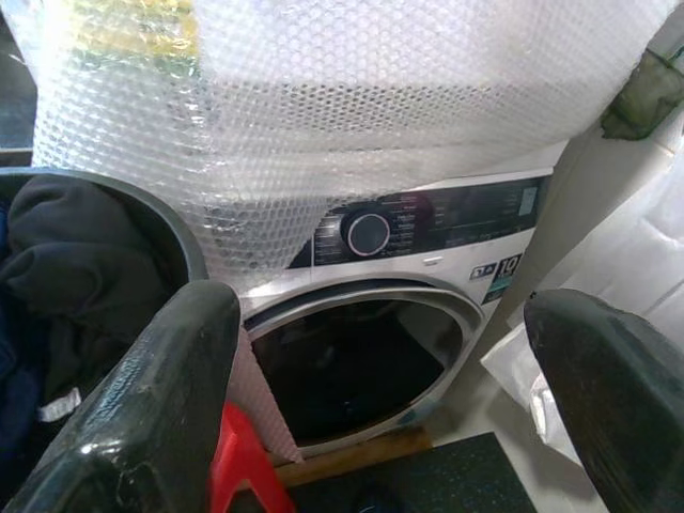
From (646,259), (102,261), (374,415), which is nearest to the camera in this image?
(102,261)

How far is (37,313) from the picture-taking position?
0.257 metres

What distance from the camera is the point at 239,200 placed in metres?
0.367

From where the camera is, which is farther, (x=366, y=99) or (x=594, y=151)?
(x=594, y=151)

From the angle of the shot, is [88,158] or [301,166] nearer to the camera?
[88,158]

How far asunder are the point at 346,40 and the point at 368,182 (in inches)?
5.55

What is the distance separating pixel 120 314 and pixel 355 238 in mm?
258

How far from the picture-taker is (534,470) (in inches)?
32.75

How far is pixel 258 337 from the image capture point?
0.505 m

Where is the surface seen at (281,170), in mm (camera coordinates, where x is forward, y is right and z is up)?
(373, -57, 74)

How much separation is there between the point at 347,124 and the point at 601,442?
32.3cm

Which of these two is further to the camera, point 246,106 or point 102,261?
point 246,106

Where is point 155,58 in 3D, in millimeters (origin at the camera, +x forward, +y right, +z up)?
(278, -125, 129)

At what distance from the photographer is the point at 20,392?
258mm

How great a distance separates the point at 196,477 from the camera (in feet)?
0.230

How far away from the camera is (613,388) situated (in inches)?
2.75

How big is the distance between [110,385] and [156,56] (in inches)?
10.94

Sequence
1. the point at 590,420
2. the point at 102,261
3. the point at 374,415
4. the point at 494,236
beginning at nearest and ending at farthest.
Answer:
the point at 590,420, the point at 102,261, the point at 494,236, the point at 374,415

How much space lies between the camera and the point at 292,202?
0.401 metres

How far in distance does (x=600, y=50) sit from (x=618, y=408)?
1.422 ft

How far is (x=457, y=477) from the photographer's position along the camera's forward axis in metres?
0.817

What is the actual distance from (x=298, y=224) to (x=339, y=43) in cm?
17.3

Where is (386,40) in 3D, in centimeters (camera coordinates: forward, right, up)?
(31.5, 2.8, 15.9)
